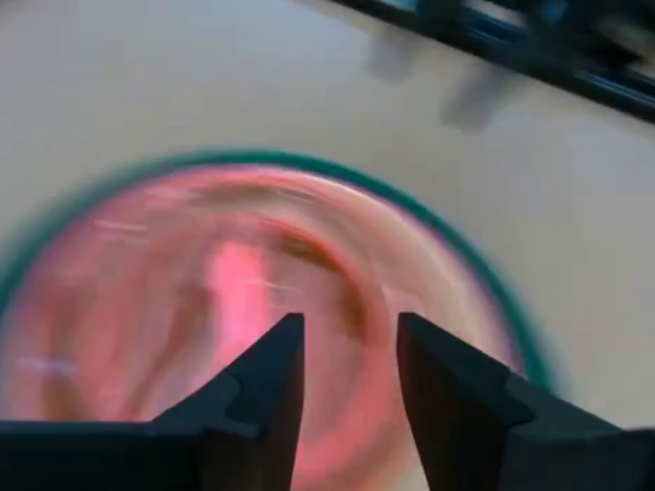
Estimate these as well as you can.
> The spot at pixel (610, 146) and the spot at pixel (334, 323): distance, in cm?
Approx. 34.7cm
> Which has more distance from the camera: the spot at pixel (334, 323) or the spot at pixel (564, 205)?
The spot at pixel (564, 205)
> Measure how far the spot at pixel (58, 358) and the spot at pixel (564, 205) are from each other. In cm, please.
Approx. 34.7cm
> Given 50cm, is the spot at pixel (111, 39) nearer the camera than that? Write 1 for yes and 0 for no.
1
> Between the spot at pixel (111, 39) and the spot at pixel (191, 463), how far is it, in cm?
Approx. 39.4cm
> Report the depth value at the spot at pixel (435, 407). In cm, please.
Approx. 8.2cm
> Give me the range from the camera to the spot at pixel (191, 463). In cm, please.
Approx. 3.4cm
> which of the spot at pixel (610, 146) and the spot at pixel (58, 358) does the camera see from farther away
The spot at pixel (610, 146)
